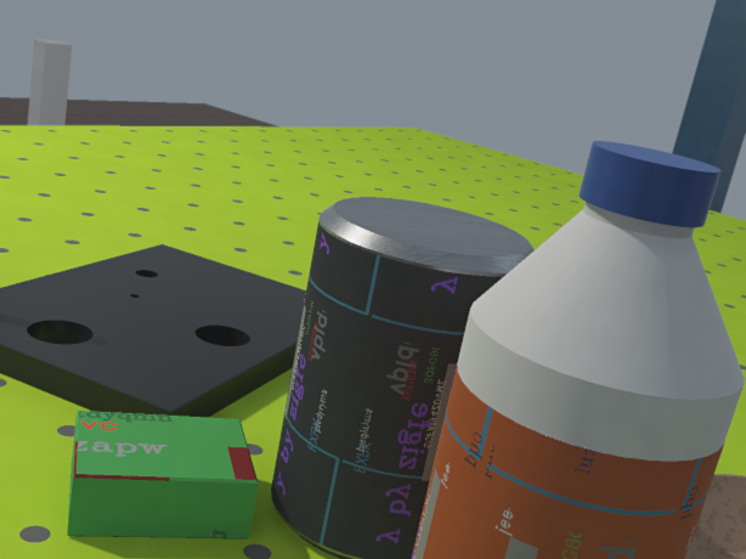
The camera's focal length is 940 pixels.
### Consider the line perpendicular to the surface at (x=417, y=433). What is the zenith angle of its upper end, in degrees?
90

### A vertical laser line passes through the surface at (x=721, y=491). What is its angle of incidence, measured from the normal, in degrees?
46

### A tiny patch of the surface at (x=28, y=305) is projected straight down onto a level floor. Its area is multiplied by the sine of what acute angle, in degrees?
90

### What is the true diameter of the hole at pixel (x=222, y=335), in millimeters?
26

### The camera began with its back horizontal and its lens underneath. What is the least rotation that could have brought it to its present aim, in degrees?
74

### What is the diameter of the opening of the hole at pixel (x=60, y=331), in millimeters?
28

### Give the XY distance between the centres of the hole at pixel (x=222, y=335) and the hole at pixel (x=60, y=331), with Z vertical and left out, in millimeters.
74

